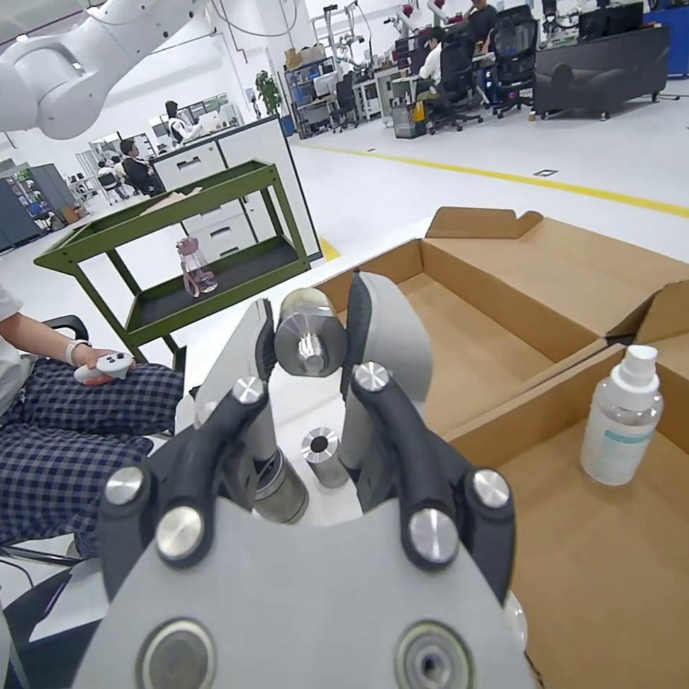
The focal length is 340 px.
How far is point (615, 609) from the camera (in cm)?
19.6
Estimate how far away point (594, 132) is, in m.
2.594
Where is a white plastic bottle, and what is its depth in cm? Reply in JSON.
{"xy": [628, 404], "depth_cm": 19.9}
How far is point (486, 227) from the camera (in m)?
0.570
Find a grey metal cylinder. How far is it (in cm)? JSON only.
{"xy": [320, 448], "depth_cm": 33.1}
